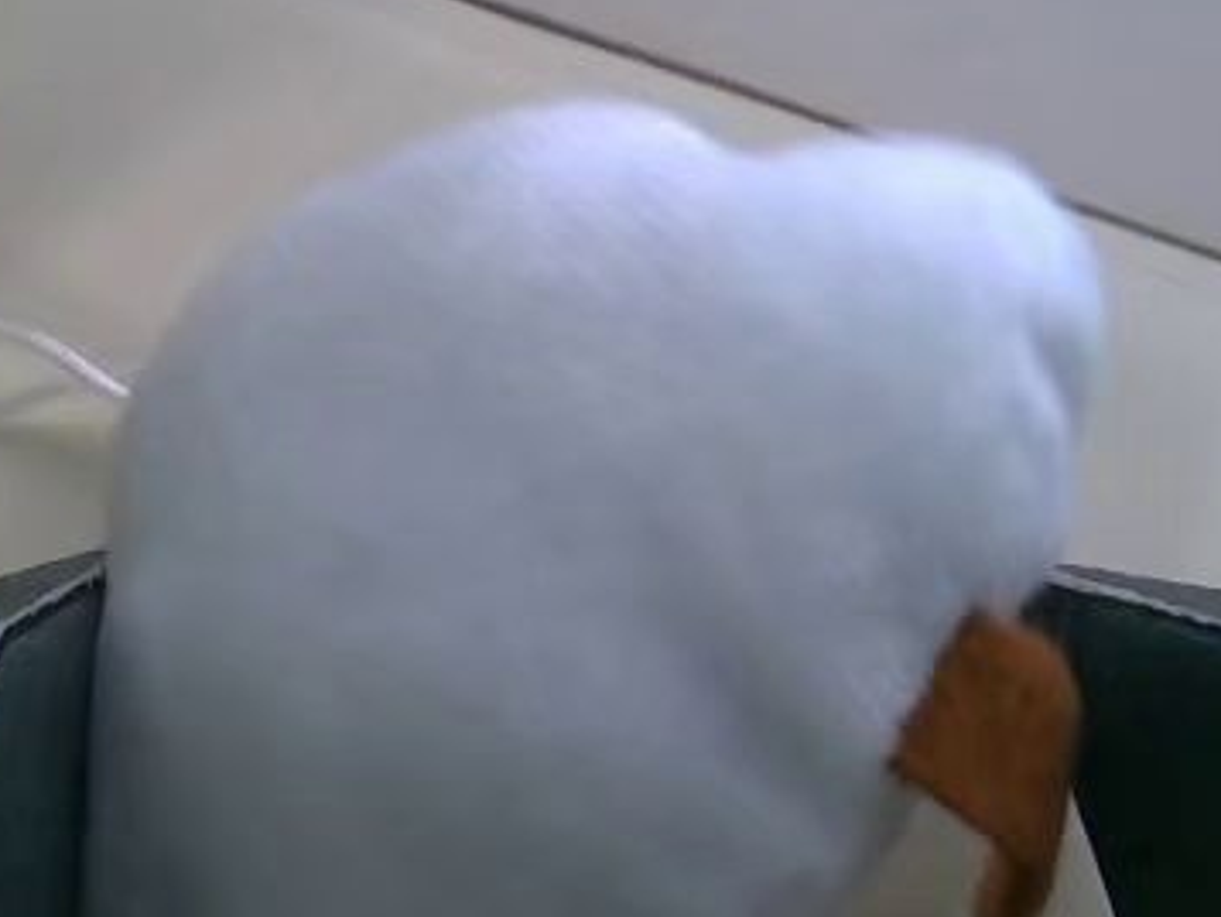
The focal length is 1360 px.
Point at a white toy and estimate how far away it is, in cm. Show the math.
Location: (566, 552)
Endpoints: (104, 613), (929, 674)
Size in the image = √((929 - 104)² + (674 - 613)²) = 827 px
Physical size ≈ 5.1 cm
Distance from the camera = focal length · physical size / size in the image = 1360 · 5.1 / 827 = 8.4 cm
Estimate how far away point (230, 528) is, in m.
0.083
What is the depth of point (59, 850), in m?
0.080
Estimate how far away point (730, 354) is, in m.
0.080
